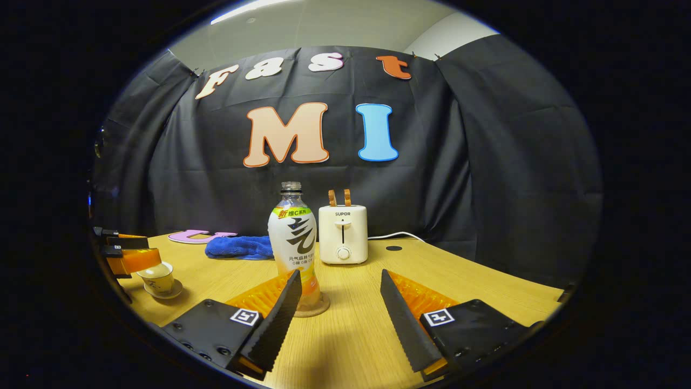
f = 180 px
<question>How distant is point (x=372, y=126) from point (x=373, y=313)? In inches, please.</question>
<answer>My estimate is 30.2in.</answer>
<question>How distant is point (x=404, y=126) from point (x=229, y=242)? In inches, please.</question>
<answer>My estimate is 34.4in.</answer>
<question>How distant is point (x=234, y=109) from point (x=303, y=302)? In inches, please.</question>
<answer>My estimate is 41.6in.</answer>
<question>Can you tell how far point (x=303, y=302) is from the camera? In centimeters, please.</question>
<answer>Point (x=303, y=302) sits about 20.5cm away.</answer>
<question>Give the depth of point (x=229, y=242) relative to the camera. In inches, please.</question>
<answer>Roughly 16.8in from the viewpoint.</answer>
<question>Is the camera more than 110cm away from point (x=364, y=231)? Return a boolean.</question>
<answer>false</answer>
